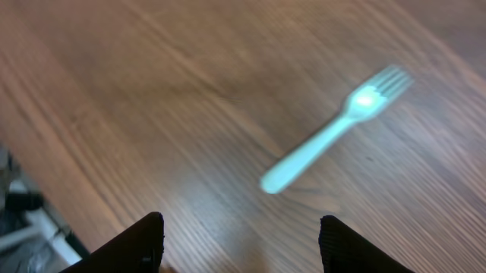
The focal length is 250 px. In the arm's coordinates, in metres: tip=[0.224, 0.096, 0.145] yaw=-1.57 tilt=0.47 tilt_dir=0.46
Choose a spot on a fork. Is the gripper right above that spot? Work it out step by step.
Fork: at (380, 90)
Going straight down, the gripper lands at: (275, 165)
Gap right in the image: about 0.092 m
Gap up in the image: about 0.072 m
Image right, in the arm's axes = (cos(yaw), sin(yaw)) = (cos(-1.57), sin(-1.57)) = (0.001, -1.000)
Image up, in the arm's axes = (-sin(yaw), cos(yaw)) = (1.000, 0.001)
Move = gap right * image right + gap up * image up = 0.092 * (0.001, -1.000) + 0.072 * (1.000, 0.001) = (0.072, -0.092) m
Goal = tip + move = (0.224, 0.096) + (0.072, -0.092) = (0.296, 0.004) m
Distance to move = sqrt(0.072^2 + (-0.092)^2) = 0.117 m
Lined up (within 0.02 m)? 0.117 >= 0.02, so no
